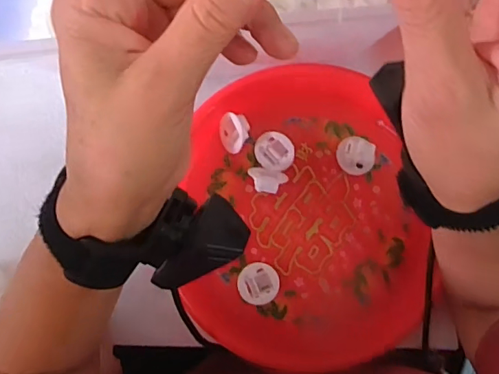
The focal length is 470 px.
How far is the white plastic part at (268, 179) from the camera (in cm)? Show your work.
Endpoints: (247, 170), (288, 180)
True size ≈ 3.5 cm
Size in pixels = sqrt((288 - 247)^2 + (180 - 170)^2) = 42 px
Depth = focal length * true size / size in pixels = 470 * 3.5 / 42 = 39.2 cm
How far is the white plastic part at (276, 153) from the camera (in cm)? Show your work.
Endpoints: (254, 151), (294, 151)
True size ≈ 3.4 cm
Size in pixels = 294 - 254 = 40 px
Depth = focal length * true size / size in pixels = 470 * 3.4 / 40 = 40.0 cm
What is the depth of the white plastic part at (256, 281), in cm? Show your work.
Endpoints: (258, 262), (258, 306)
True size ≈ 3.6 cm
Size in pixels = 306 - 262 = 44 px
Depth = focal length * true size / size in pixels = 470 * 3.6 / 44 = 38.5 cm
